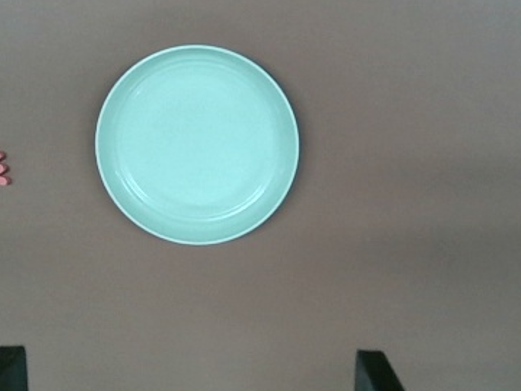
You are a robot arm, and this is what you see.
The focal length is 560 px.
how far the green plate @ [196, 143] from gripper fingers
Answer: 40.7 cm
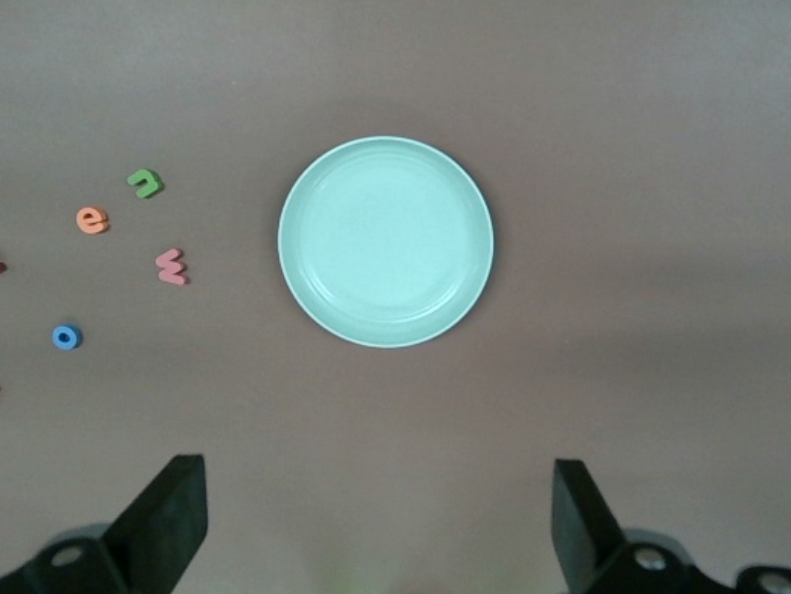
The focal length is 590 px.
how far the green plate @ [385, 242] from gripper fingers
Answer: 40.7 cm
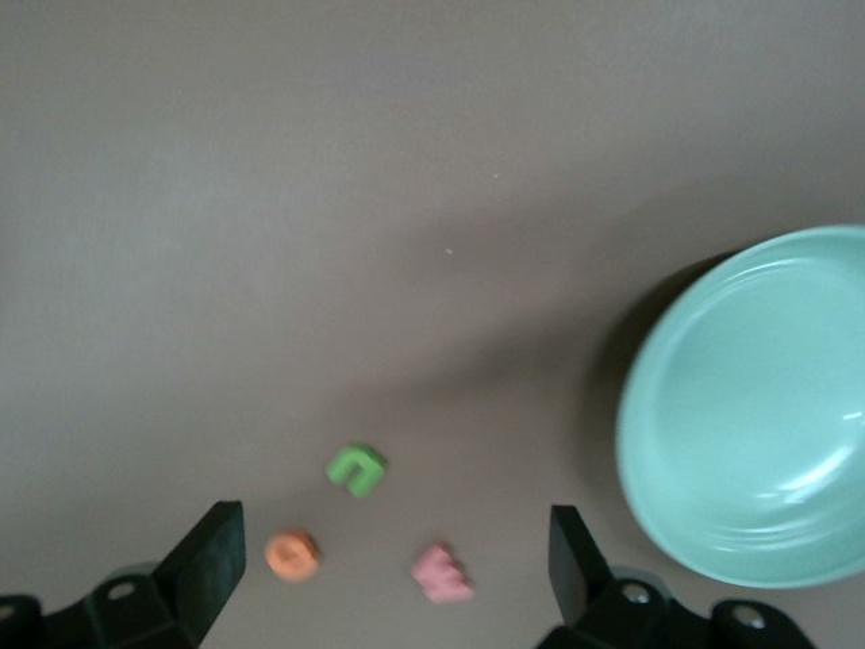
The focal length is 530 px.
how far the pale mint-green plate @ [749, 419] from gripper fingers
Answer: 22.0 cm
